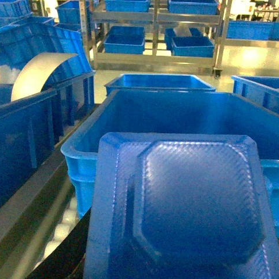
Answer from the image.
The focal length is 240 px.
depth reading for point column 29, row 86 (cm) ... 55.0
distance from camera to point column 23, row 29 (cm) ... 60.8
viewer distance to point column 149, row 173 (cm) ... 6.4
